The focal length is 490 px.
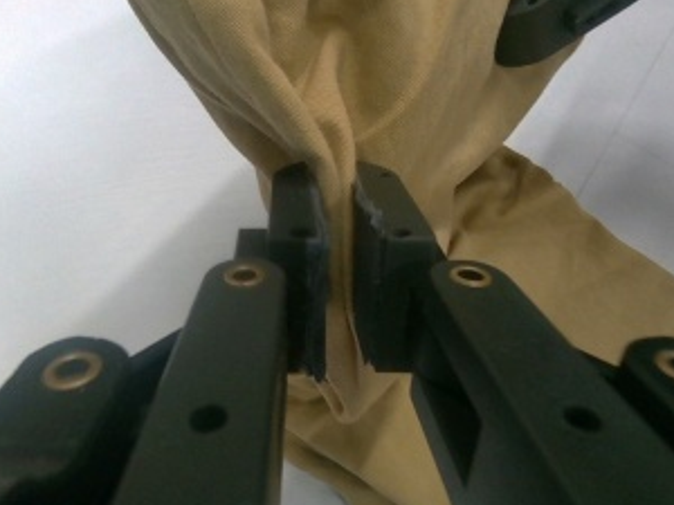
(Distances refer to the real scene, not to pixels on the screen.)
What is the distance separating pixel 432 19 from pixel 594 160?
0.184m

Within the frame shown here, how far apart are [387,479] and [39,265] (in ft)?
0.473

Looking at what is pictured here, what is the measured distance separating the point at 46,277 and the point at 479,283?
0.162 m

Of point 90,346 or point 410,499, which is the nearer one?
point 90,346

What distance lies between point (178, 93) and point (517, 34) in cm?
15.6

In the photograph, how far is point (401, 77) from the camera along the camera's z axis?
10.8 centimetres

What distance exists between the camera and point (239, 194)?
20.8 centimetres

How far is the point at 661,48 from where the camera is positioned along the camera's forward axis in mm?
319

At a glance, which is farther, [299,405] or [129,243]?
[129,243]

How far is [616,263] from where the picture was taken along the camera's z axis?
222mm

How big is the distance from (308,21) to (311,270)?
55 millimetres

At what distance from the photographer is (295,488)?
0.155 m

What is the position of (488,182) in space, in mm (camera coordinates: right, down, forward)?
(66, -31, 222)

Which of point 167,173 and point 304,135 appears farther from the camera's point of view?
point 167,173

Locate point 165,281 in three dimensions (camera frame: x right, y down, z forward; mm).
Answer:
(-66, 11, 182)

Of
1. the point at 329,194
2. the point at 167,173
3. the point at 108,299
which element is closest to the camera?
the point at 329,194

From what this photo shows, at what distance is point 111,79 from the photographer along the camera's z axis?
22.6 centimetres

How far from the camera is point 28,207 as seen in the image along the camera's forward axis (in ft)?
0.608

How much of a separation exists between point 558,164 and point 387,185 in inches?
7.19

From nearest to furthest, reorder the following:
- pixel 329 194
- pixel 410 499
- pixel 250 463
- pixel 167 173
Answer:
pixel 250 463 → pixel 329 194 → pixel 410 499 → pixel 167 173

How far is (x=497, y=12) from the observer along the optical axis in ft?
0.442

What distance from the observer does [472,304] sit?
2.81 inches

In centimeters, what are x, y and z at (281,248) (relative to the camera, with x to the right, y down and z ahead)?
(-0.9, -0.1, 8.2)
